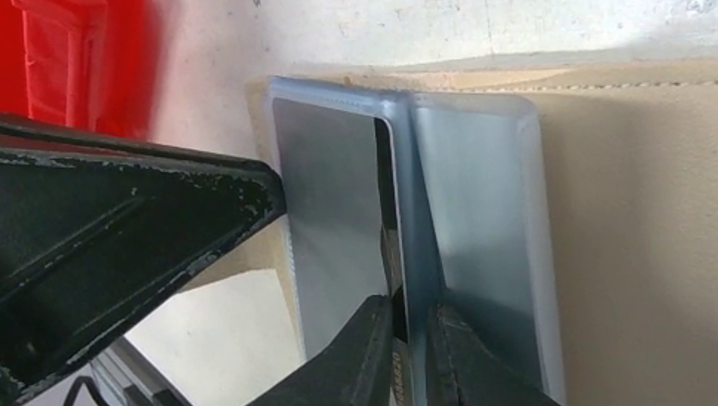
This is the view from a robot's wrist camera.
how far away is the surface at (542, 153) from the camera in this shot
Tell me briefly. Looks like 11.4 centimetres.
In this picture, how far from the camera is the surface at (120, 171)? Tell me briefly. About 16.8 centimetres.
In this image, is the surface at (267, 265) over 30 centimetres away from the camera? no
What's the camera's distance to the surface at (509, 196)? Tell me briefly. I'd say 11.6 centimetres.
